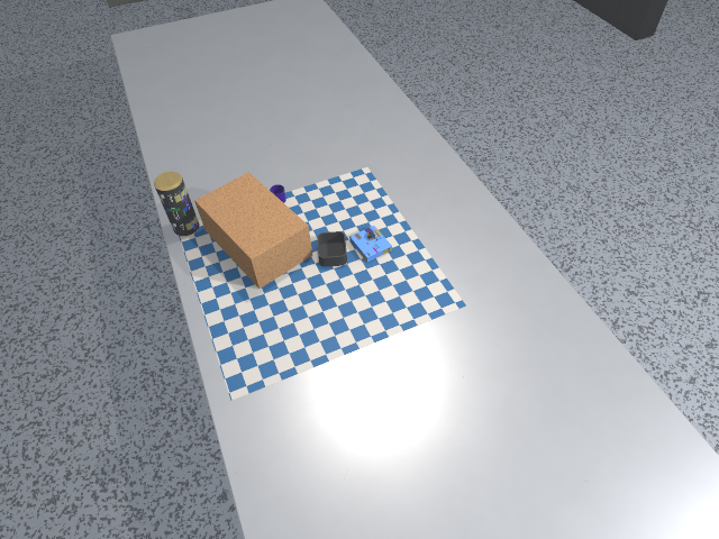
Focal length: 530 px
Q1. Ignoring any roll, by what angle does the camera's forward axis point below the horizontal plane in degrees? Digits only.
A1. 51

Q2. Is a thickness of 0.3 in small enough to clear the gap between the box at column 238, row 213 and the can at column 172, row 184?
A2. yep

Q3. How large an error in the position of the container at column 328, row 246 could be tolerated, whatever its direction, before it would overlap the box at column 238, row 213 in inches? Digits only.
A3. 0.5

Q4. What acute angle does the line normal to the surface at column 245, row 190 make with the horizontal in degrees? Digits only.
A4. 90

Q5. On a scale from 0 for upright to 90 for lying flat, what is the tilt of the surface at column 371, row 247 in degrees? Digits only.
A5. 89

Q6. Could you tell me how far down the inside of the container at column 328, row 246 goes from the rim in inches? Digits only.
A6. 1.0

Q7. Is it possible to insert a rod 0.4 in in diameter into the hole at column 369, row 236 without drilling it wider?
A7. yep

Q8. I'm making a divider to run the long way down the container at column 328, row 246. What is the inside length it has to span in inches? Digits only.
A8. 2.4

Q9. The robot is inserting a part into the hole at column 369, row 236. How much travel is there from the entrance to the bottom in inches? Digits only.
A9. 0.5

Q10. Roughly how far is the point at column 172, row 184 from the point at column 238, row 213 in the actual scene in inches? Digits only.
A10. 5.2

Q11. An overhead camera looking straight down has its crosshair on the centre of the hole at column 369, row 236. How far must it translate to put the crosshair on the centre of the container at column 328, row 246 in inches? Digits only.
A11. 3.1

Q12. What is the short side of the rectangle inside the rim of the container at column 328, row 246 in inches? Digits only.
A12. 1.9

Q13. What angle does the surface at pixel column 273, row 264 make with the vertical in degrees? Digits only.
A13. 0

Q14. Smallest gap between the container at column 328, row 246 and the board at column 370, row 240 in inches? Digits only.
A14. 0.4

